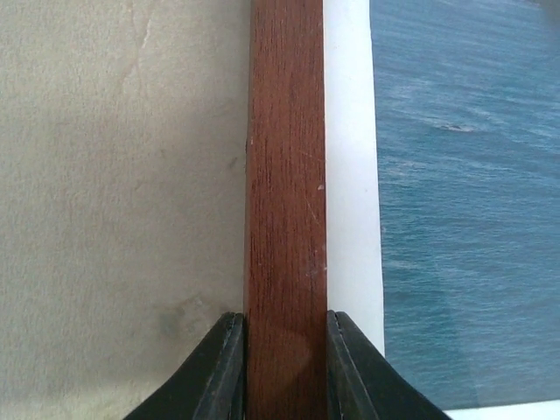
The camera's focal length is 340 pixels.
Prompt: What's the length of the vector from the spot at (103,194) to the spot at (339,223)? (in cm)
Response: 8.1 cm

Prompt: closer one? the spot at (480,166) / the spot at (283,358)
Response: the spot at (283,358)

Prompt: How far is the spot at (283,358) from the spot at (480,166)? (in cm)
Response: 10.4 cm

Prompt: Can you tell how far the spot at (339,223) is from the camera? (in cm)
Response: 11.3 cm

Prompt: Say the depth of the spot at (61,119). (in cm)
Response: 11.7 cm

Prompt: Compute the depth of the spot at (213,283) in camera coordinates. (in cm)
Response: 12.3 cm

